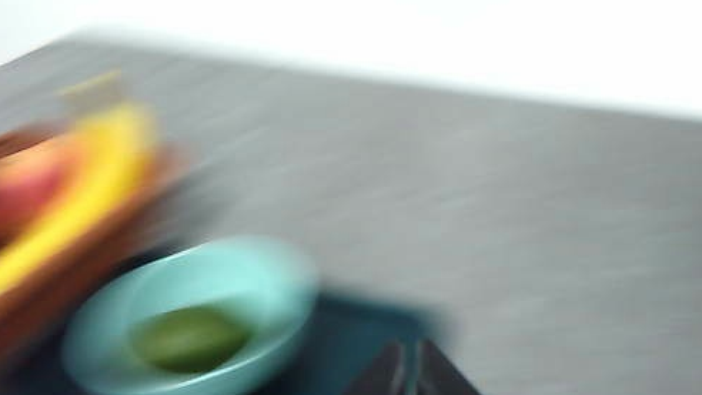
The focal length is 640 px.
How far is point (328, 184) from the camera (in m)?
0.606
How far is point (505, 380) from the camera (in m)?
0.416
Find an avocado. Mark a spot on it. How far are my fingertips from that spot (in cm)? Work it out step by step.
Where the fingertips would meet: pixel (411, 362), depth ≈ 12.3 cm
Avocado: pixel (191, 337), depth ≈ 38.5 cm
Ahead = object depth − fingertip depth = 38.5 − 12.3 = 26.2 cm
Right of the fingertips ≈ -12.9 cm
Down from the fingertips ≈ 4.8 cm
Distance = √(ahead² + right² + down²) = √(26.2² + (-12.9)² + 4.8²) = 29.6 cm
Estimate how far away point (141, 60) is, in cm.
85.6
